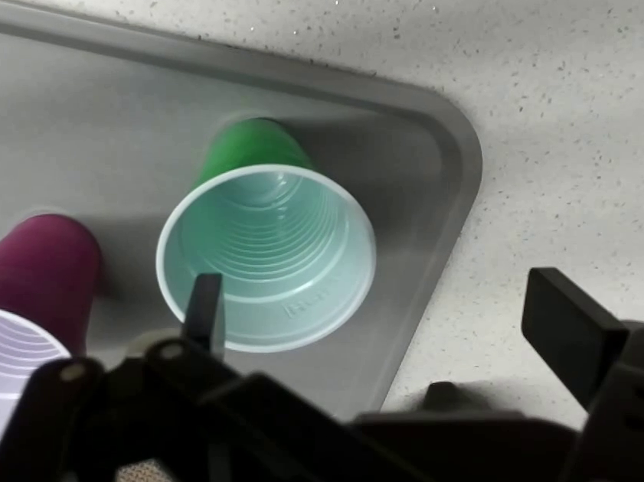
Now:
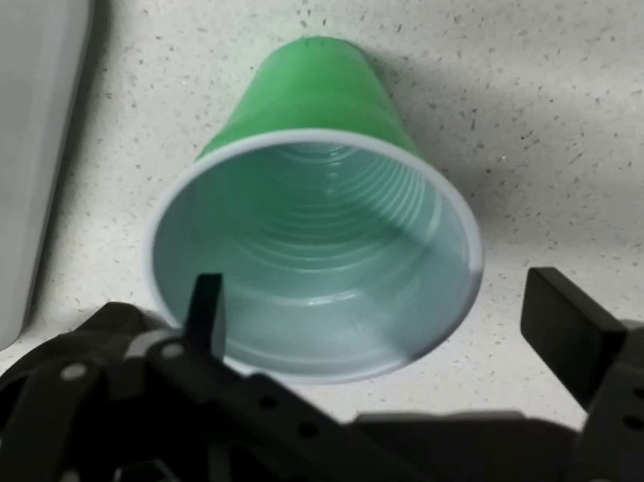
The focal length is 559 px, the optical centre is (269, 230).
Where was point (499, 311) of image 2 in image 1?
out of view
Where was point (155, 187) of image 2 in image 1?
[482, 289]
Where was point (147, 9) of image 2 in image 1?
[495, 177]
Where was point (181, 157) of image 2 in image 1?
[504, 264]
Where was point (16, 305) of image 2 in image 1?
[376, 399]
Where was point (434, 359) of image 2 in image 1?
out of view
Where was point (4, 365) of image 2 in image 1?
hidden
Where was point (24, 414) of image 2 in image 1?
on the gripper
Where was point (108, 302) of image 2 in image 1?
[431, 383]
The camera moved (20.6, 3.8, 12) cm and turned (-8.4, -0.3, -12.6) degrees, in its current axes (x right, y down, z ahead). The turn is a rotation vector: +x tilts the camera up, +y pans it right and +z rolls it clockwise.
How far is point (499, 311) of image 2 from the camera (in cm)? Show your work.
Match in image 1: out of view, so can't triangulate
Depth ~ 31.6 cm
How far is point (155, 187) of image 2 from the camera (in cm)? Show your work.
Match in image 1: (482, 289)
Lens distortion: small
Without the rotation = (482, 289) rotated by (8.4, 0.3, 12.6) degrees = (474, 252)
Parallax in x = 474 - 155 = 319 px
Pixels from centre = 474 - 269 = 205 px
Depth = (focal length * move right - pixels from centre * move ahead) / parallax = (559 * 20.6 - 205 * 12) / 319 = (11515.4 - 2460) / 319 = 9055.4 / 319 = 28.4 cm
